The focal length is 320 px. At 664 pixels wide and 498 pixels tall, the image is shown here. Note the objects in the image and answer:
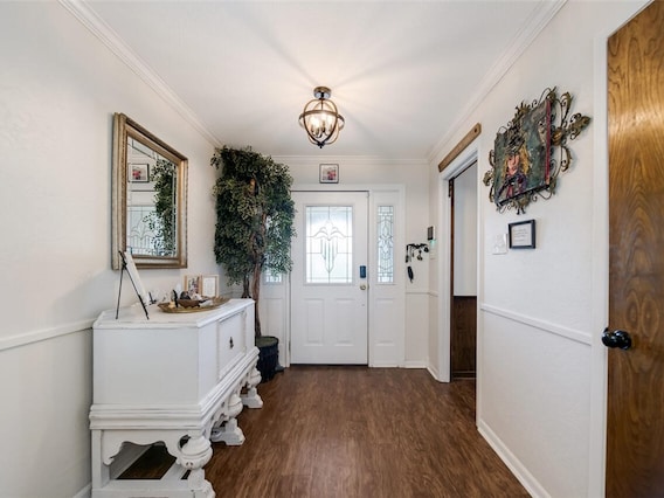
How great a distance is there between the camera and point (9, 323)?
126cm

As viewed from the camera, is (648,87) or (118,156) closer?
(648,87)

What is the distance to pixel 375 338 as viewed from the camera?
146 inches

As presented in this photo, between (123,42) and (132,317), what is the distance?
5.01ft

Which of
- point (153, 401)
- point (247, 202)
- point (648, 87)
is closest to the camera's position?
point (648, 87)

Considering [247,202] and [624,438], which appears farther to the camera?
[247,202]

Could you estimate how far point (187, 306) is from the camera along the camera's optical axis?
6.32 ft

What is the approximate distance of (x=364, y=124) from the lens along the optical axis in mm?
2836

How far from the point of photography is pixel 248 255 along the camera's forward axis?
10.6 ft

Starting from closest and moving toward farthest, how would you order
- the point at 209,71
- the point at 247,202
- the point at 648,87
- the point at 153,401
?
the point at 648,87 → the point at 153,401 → the point at 209,71 → the point at 247,202

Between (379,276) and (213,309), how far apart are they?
2.15 m

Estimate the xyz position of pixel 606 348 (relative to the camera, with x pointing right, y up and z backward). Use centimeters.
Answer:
(106, -38, -121)

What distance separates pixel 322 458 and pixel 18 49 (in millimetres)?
2516

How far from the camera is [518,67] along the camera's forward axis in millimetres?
1807

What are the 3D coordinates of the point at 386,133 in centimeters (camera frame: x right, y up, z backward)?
(52, 110, -304)

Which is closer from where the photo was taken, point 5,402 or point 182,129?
point 5,402

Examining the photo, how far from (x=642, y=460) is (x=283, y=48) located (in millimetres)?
2418

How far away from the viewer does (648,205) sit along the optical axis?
3.45 feet

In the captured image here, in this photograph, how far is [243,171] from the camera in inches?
124

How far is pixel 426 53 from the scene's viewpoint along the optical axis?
1.86 meters

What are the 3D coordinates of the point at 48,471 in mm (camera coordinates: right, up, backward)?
(-1238, -973, -1412)

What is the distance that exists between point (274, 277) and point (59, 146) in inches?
97.8

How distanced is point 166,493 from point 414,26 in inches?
108
